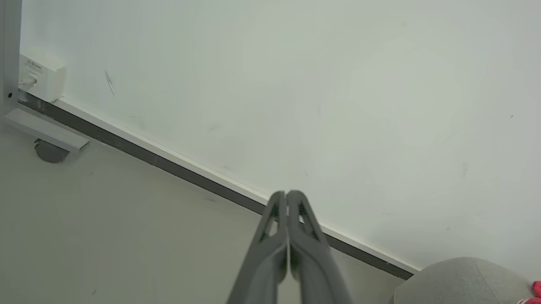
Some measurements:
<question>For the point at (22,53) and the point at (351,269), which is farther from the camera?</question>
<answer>the point at (351,269)</answer>
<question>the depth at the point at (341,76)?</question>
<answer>0.625 metres from the camera.</answer>
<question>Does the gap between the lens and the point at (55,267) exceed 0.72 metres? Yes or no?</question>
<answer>no</answer>
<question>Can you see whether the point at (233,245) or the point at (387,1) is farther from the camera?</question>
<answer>The point at (233,245) is farther.</answer>
